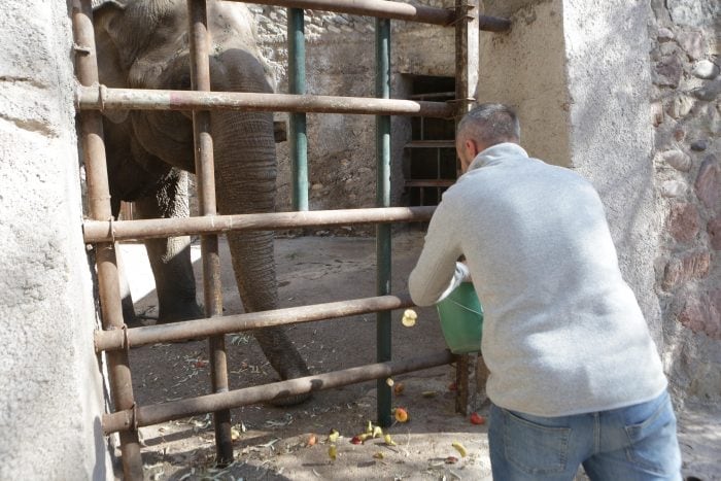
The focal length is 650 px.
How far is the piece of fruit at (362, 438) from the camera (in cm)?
285.4
